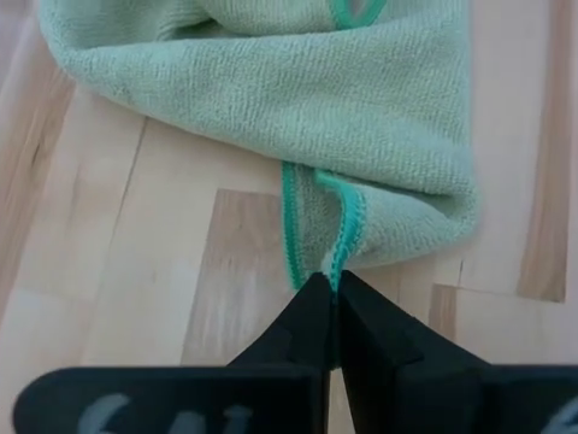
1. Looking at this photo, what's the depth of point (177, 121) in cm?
15.6
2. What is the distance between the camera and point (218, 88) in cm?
14.8
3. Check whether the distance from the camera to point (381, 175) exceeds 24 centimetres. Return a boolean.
False
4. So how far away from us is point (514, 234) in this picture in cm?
13.7
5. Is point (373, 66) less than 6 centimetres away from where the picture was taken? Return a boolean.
False
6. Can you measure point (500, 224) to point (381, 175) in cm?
4.7
